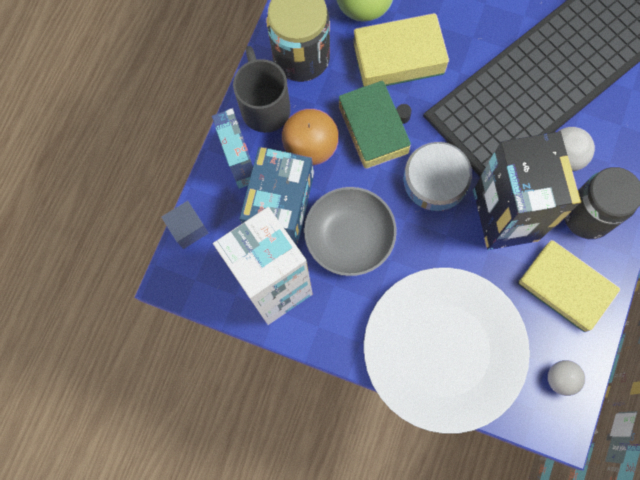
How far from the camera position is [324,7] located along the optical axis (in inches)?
35.55

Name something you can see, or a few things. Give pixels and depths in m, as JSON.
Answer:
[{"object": "can", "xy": [437, 176], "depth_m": 0.932}]

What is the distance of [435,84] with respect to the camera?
3.288 feet

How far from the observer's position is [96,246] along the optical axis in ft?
5.786

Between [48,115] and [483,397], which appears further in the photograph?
[48,115]

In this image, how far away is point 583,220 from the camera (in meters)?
0.893

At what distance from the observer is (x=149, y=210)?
5.850 ft

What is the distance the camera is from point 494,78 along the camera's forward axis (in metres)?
0.985

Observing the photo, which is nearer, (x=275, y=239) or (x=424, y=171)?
(x=275, y=239)

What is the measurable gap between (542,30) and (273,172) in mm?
425

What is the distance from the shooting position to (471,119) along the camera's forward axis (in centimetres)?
97.0

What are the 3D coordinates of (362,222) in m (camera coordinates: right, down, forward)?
(0.055, -0.023, 0.952)

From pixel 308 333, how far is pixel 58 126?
47.02 inches

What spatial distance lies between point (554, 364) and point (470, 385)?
10.3cm

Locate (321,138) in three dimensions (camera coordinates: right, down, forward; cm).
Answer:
(0.2, -12.7, 92.0)

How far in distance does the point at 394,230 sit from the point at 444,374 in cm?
18.8

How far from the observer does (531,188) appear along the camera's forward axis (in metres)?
0.784

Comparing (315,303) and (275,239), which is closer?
(275,239)
